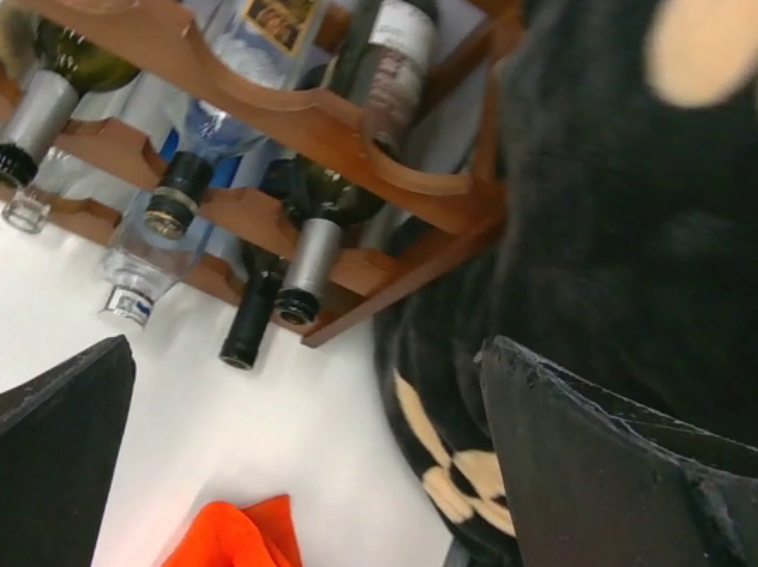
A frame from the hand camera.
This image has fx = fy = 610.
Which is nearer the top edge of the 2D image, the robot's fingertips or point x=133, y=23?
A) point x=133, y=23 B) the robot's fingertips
A
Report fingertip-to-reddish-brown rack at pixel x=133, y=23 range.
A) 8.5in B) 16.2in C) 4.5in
A
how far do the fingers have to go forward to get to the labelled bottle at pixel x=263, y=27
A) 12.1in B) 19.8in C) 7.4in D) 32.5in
A
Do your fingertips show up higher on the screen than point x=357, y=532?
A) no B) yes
B
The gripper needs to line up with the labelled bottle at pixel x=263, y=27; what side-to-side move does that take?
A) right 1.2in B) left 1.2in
B
